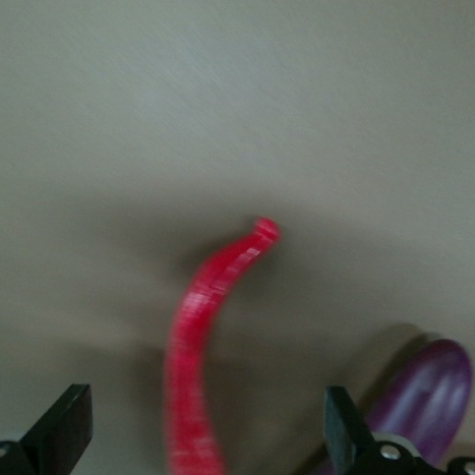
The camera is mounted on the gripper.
- Which side of the red chili pepper at pixel column 193, row 454 is the long glossy purple eggplant on, left or right?
= right
- If you stood facing the lens, would the long glossy purple eggplant be on your right compared to the red chili pepper at pixel column 193, row 454?
= no
